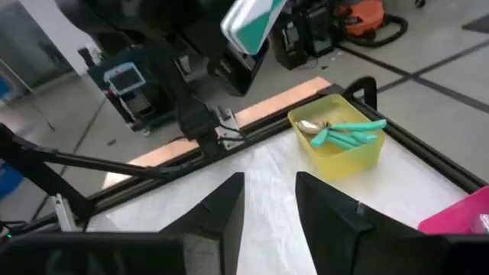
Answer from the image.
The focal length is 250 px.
What is the forward (approach-axis) distance from the jaw tips to the yellow bin @ column 338, row 163 (inches)? A rough figure will do. Digits only.
12
Before grasping the yellow bin @ column 338, row 163, does the gripper need to go left?
no
